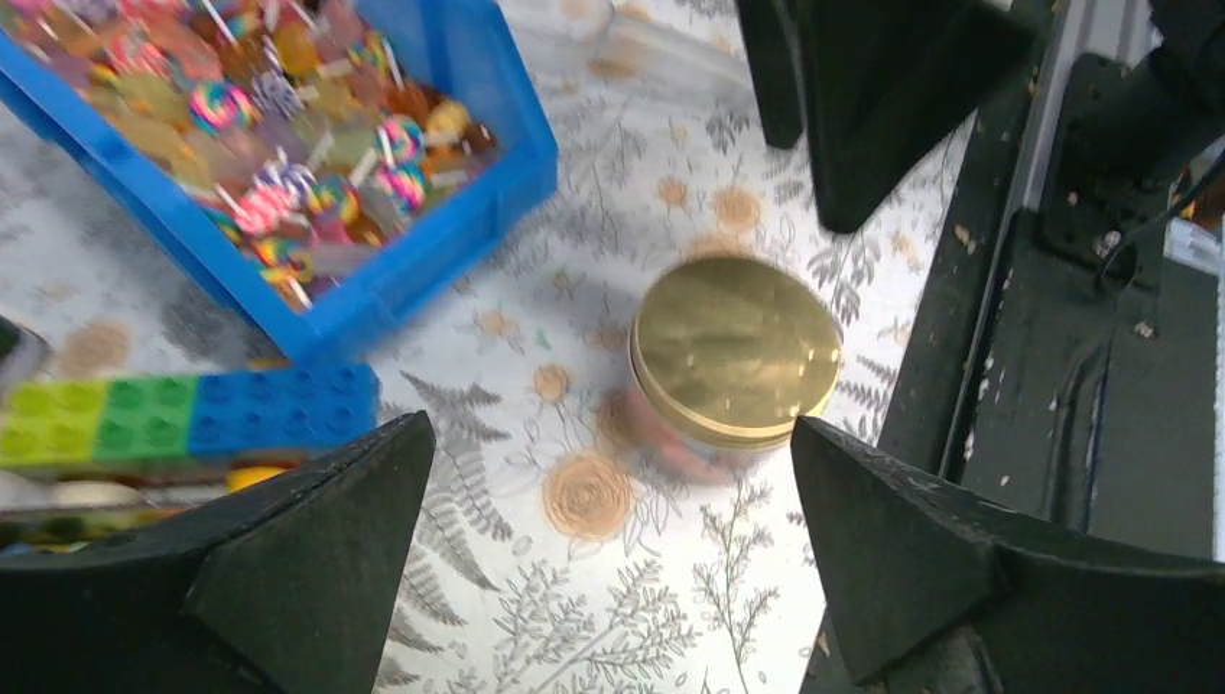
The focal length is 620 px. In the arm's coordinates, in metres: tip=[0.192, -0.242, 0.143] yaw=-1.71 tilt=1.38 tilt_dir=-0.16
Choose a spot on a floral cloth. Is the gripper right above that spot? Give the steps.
Floral cloth: at (601, 579)
Where the gripper would land: (582, 550)
Offset right in the picture ~ 0.009 m
Offset up in the picture ~ -0.011 m
Picture right, in the arm's axes = (cos(yaw), sin(yaw)) = (cos(-1.71), sin(-1.71)) = (-0.139, -0.990)
Picture up, in the arm's axes = (-sin(yaw), cos(yaw)) = (0.990, -0.139)
Move = offset right * picture right + offset up * picture up = 0.009 * (-0.139, -0.990) + (-0.011) * (0.990, -0.139) = (-0.012, -0.007) m
Target = tip + move = (0.192, -0.242) + (-0.012, -0.007) = (0.180, -0.249) m
Distance to move = sqrt((-0.012)**2 + (-0.007)**2) = 0.014 m
Lined up (within 0.02 m)? 0.014 < 0.02, so yes
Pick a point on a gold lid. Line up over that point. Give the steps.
Gold lid: at (733, 340)
Where the gripper would land: (582, 550)
Offset right in the picture ~ 0.053 m
Offset up in the picture ~ 0.066 m
Picture right, in the arm's axes = (cos(yaw), sin(yaw)) = (cos(-1.71), sin(-1.71)) = (-0.139, -0.990)
Picture up, in the arm's axes = (-sin(yaw), cos(yaw)) = (0.990, -0.139)
Move = offset right * picture right + offset up * picture up = 0.053 * (-0.139, -0.990) + 0.066 * (0.990, -0.139) = (0.058, -0.062) m
Target = tip + move = (0.192, -0.242) + (0.058, -0.062) = (0.250, -0.304) m
Distance to move = sqrt(0.058**2 + (-0.062)**2) = 0.085 m
Lined up already (within 0.02 m)? 0.085 >= 0.02, so no
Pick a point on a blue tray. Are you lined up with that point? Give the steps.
Blue tray: at (448, 36)
Where the gripper would land: (582, 550)
Offset right in the picture ~ -0.070 m
Offset up in the picture ~ 0.201 m
Picture right, in the arm's axes = (cos(yaw), sin(yaw)) = (cos(-1.71), sin(-1.71)) = (-0.139, -0.990)
Picture up, in the arm's axes = (-sin(yaw), cos(yaw)) = (0.990, -0.139)
Move = offset right * picture right + offset up * picture up = -0.070 * (-0.139, -0.990) + 0.201 * (0.990, -0.139) = (0.209, 0.041) m
Target = tip + move = (0.192, -0.242) + (0.209, 0.041) = (0.401, -0.201) m
Distance to move = sqrt(0.209**2 + 0.041**2) = 0.213 m
Lined up (within 0.02 m)? 0.213 >= 0.02, so no
